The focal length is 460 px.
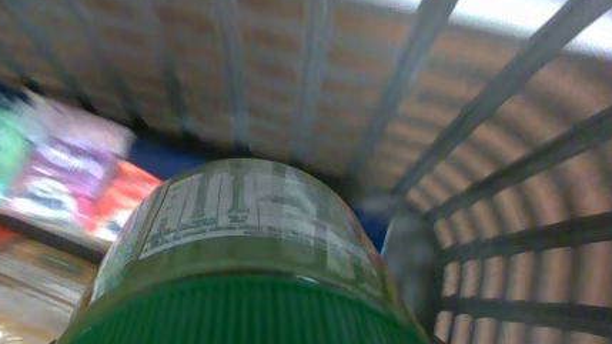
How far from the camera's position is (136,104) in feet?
0.90

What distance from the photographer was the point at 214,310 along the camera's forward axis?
2.40 inches

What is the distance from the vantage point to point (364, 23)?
168 mm

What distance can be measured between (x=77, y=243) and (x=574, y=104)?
0.847 feet

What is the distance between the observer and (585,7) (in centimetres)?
14.1

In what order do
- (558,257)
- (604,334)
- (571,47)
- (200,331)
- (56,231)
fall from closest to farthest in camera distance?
1. (200,331)
2. (571,47)
3. (604,334)
4. (558,257)
5. (56,231)

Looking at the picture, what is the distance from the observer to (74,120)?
0.27m

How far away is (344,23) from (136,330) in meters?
0.14

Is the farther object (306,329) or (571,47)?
(571,47)

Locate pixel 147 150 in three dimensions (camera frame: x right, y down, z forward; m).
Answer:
(-0.099, -0.013, 0.279)

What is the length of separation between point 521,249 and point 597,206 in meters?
0.04

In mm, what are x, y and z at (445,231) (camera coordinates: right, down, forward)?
(78, 34, 273)

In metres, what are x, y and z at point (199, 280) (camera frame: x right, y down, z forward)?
(-0.016, 0.016, 0.066)

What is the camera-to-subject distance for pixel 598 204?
0.19 meters

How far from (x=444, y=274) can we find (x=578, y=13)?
0.553ft

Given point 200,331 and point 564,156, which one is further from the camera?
point 564,156

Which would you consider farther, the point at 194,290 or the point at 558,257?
the point at 558,257

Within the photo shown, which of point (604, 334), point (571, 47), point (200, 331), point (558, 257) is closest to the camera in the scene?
point (200, 331)

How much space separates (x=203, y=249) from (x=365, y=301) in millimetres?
26

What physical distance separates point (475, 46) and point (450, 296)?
153 millimetres

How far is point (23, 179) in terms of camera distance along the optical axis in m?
0.26

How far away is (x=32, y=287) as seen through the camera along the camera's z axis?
0.26 metres

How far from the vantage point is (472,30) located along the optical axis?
0.16 metres
